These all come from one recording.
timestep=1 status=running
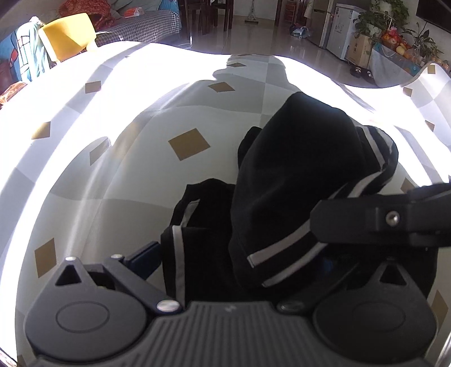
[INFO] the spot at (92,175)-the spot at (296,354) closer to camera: The spot at (296,354).
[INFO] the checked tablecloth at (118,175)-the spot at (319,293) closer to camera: The spot at (319,293).
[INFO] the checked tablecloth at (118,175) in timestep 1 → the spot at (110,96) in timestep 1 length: 291 mm.
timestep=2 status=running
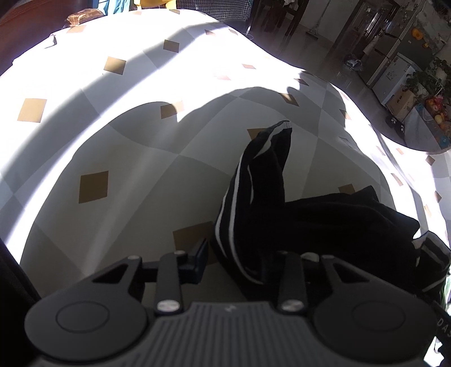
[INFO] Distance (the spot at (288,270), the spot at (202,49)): 600 mm.
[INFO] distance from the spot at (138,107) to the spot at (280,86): 339 mm.
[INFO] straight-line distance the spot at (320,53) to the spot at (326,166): 3435 mm.
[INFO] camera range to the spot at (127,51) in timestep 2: 339 mm.
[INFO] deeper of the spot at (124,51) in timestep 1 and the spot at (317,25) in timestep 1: The spot at (317,25) in timestep 1.
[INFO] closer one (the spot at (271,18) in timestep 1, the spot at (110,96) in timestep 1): The spot at (110,96) in timestep 1.
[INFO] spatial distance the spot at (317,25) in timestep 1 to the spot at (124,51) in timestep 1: 2928 mm.
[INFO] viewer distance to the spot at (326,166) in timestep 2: 323 mm.
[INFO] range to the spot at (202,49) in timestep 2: 480 mm.
